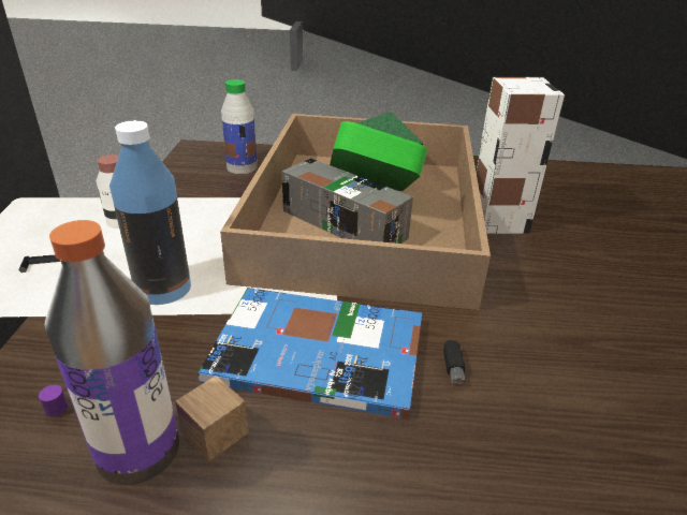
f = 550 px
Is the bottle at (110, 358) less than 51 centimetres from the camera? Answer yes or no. yes
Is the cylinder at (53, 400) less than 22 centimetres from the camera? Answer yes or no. no
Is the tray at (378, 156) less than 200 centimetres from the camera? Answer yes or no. yes
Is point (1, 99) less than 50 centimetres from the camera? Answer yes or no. no
